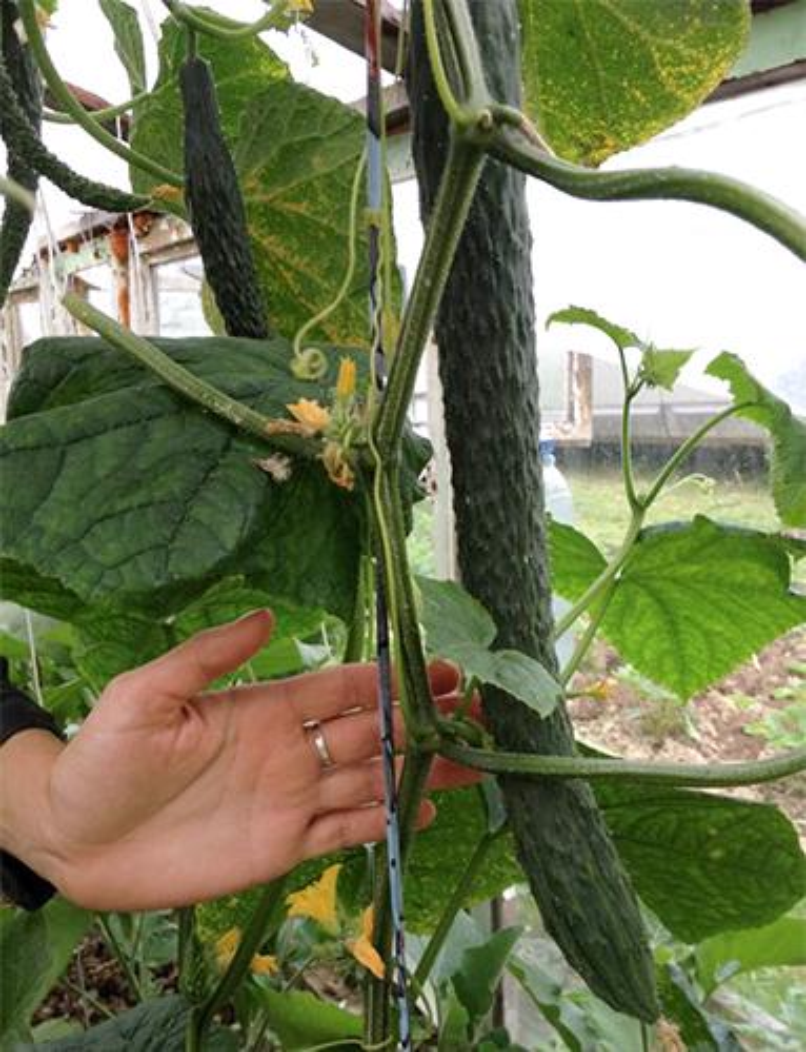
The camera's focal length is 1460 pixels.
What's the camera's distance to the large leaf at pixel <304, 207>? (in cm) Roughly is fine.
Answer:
78 centimetres.
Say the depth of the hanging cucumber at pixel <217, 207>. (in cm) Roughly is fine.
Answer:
65 centimetres.
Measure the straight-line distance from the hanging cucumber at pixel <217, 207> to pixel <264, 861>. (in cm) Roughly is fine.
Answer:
31 centimetres.
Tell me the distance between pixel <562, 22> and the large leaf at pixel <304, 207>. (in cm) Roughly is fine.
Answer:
16 centimetres.
